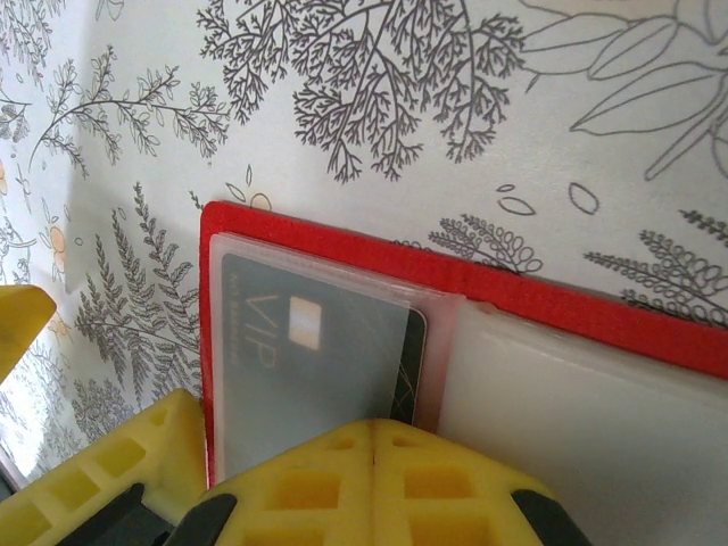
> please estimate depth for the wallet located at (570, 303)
69 mm.
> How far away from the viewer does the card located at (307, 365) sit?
103 mm.
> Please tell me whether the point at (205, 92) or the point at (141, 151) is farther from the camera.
The point at (141, 151).
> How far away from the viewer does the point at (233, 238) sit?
110 mm.
